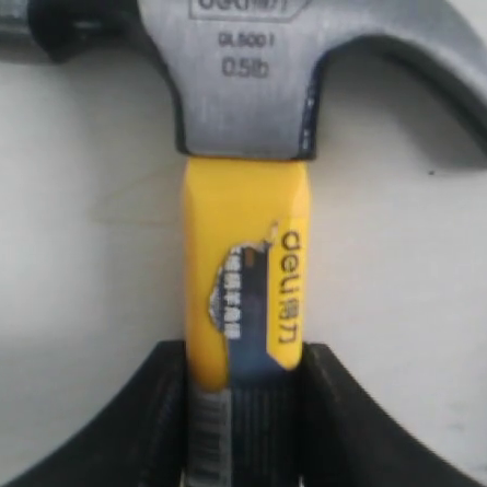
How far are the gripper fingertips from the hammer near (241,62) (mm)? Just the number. 69
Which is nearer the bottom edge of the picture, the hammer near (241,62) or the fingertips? the fingertips
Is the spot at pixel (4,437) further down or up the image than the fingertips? down
